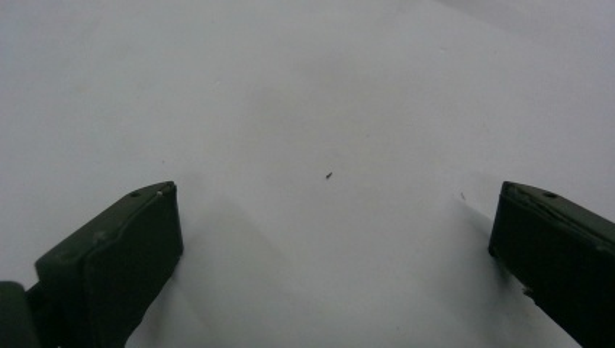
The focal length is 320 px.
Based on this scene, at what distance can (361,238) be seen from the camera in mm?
97

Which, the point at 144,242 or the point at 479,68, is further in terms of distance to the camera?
the point at 479,68

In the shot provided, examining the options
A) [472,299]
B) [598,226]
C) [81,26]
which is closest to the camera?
[598,226]

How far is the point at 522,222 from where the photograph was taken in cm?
7.2

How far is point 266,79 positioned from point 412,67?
0.195 ft

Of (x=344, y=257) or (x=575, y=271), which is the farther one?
(x=344, y=257)

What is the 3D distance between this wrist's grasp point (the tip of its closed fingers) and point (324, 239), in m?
0.02

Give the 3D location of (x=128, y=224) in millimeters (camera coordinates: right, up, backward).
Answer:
(-36, -10, -64)

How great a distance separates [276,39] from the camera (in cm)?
13.5

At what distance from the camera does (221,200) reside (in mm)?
102

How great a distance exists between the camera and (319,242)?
96mm

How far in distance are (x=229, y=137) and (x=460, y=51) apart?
0.10 m

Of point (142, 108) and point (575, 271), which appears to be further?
point (142, 108)

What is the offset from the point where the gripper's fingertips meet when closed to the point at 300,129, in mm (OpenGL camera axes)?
(-11, 22, -2)

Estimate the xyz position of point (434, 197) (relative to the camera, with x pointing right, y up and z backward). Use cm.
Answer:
(4.1, -0.8, -10.3)

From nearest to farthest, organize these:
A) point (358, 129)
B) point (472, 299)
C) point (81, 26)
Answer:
point (472, 299), point (358, 129), point (81, 26)

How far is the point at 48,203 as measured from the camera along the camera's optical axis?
0.10 meters

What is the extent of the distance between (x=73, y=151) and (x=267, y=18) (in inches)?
3.74

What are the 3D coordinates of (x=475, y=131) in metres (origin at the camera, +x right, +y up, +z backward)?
(0.061, 0.015, -0.114)

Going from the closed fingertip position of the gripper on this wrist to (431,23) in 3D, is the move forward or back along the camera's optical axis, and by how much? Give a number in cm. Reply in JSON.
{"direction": "forward", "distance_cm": 2.7}

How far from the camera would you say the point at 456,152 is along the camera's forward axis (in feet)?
0.36

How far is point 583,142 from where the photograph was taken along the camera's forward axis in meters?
0.11

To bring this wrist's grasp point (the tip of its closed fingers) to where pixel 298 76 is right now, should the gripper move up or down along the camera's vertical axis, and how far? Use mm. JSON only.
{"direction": "up", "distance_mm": 45}

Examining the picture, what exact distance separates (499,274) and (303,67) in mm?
100

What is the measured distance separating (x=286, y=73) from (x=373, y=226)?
70mm

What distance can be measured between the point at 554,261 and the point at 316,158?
0.07m

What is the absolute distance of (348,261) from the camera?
0.308 ft
